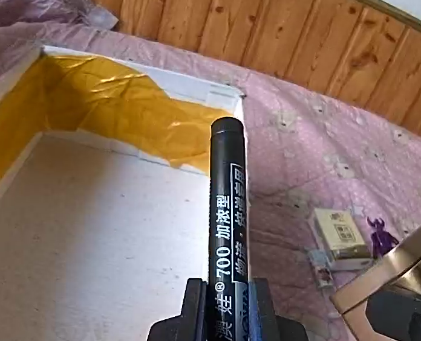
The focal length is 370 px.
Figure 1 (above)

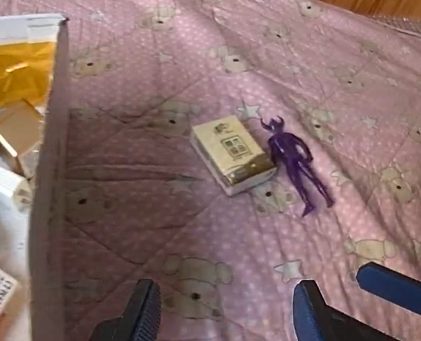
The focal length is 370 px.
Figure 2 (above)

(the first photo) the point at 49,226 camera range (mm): 333
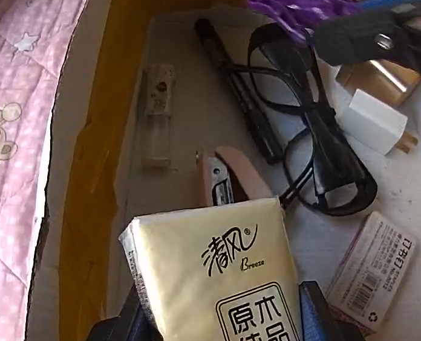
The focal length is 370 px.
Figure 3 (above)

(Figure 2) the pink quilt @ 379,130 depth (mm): 460
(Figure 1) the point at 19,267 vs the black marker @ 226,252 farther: point at 19,267
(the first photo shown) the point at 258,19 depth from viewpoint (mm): 671
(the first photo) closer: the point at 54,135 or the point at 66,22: point at 54,135
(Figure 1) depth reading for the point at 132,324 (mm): 283
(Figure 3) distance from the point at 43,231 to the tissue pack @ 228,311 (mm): 56
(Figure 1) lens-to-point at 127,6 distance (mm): 703
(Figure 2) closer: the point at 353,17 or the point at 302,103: point at 302,103
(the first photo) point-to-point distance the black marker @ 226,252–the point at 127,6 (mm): 708
